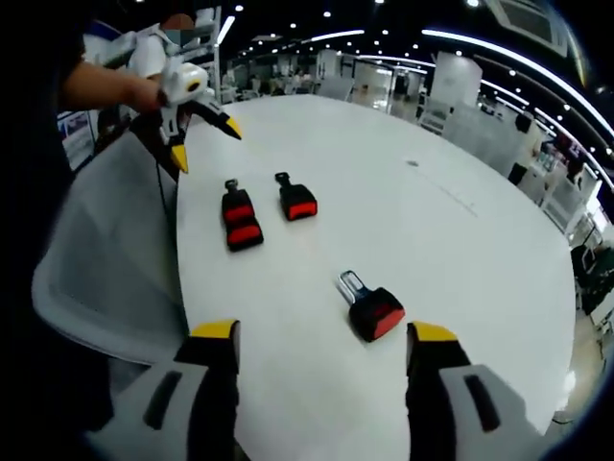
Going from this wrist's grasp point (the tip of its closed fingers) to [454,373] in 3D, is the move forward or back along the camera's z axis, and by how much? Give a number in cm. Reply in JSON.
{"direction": "back", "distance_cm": 7.4}

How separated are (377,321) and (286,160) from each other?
1.389ft

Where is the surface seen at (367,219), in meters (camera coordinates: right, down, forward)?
(0.092, -0.027, 0.333)

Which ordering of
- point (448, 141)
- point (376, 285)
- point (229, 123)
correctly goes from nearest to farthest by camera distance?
point (376, 285) < point (229, 123) < point (448, 141)

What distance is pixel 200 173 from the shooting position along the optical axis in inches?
17.41

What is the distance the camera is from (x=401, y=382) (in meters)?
0.157

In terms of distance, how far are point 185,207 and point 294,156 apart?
30.0 cm

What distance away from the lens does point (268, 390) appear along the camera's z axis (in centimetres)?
15.3

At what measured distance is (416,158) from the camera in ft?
1.833

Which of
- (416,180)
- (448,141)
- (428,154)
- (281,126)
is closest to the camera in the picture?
(416,180)

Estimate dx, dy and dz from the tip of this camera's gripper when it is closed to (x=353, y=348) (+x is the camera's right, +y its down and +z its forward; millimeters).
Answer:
(39, 57, 63)

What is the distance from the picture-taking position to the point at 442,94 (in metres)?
3.065

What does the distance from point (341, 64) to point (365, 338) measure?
6388mm

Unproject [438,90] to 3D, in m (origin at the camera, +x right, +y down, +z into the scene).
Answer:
(2.905, -3.352, 3.099)

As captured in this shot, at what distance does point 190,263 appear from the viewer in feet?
0.830

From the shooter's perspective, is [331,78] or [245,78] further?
[245,78]

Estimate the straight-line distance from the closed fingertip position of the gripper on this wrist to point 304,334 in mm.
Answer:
86

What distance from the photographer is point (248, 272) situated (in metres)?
0.251

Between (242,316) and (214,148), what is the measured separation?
0.575 meters

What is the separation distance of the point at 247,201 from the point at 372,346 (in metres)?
0.267

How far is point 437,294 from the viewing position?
23.2 centimetres

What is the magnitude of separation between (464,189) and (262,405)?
648 millimetres

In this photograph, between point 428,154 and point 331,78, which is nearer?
point 428,154

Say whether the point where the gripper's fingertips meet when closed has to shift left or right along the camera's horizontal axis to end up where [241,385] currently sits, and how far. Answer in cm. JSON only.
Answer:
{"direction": "left", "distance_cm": 7.6}

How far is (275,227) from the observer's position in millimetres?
312

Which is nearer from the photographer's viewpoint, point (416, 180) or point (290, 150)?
point (416, 180)

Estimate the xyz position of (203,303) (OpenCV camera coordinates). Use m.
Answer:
(-0.134, 0.084, 0.213)
